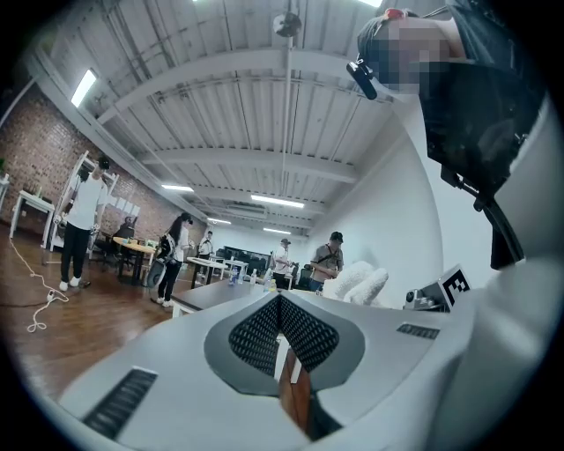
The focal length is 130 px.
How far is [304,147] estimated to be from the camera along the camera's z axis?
2.10 m

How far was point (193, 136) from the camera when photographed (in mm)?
2014

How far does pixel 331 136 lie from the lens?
179.8 cm

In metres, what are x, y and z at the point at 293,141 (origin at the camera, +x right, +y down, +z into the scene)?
(0.224, -1.348, 2.016)

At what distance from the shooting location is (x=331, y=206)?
353.1cm

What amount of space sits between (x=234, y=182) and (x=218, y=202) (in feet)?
5.33

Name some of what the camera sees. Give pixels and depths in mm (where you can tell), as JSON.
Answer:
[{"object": "white cable", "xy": [38, 309]}, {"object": "dark table", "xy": [221, 295], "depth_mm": 992}, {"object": "wooden floor", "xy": [96, 321]}, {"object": "fluffy white cloth", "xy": [358, 279]}, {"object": "cap", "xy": [337, 237]}]

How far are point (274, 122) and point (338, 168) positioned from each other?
1344mm

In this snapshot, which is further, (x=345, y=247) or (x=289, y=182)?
(x=289, y=182)

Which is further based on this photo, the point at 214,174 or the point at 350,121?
the point at 214,174

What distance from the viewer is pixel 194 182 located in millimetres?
3754

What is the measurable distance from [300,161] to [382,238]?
69.93 inches

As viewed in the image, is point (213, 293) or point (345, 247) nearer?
point (213, 293)

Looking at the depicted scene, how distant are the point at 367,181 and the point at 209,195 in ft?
13.54

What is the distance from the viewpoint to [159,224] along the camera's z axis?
3.64 meters

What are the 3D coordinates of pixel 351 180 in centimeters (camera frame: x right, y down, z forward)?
(130.5, -77.1, 220.4)

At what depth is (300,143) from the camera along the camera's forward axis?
2031 mm

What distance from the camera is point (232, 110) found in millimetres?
1539
